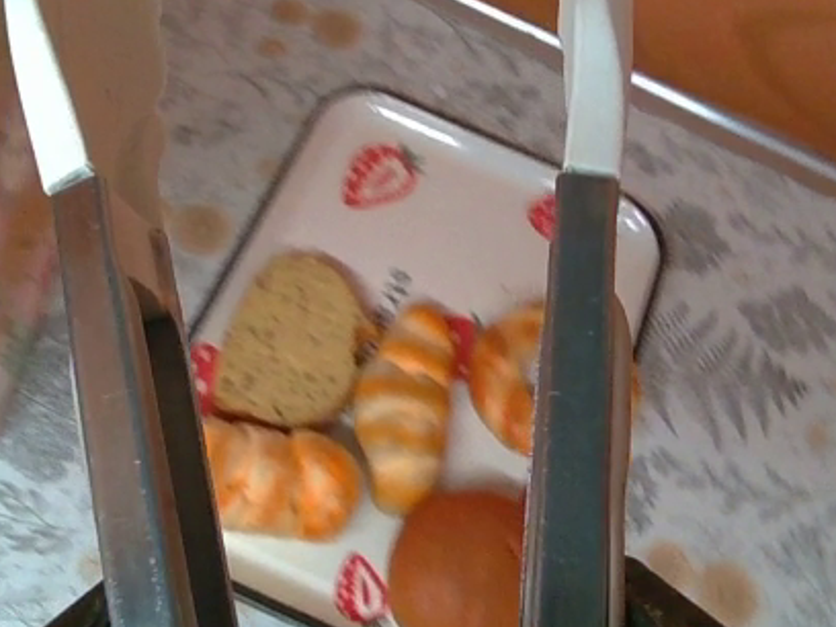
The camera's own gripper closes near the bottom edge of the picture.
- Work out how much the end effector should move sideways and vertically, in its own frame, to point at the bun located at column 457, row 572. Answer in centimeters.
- You'd move 4.9 cm to the right and 22.8 cm down.
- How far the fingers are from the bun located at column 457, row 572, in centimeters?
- The gap is 33.8 cm.
